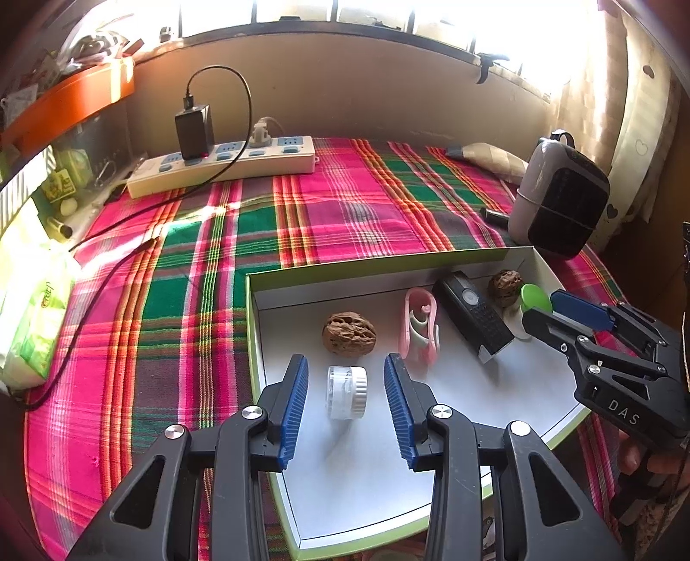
Q1. Hauling the pink clip over to the white power strip, which side of the pink clip is the trailing side, left or right? Return JSON.
A1. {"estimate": "right"}

Q2. If motion from the pink clip's position to the white power strip's position continued one more equal step, would it end up to the right or left of the white power strip? Return JSON.
A2. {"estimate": "left"}

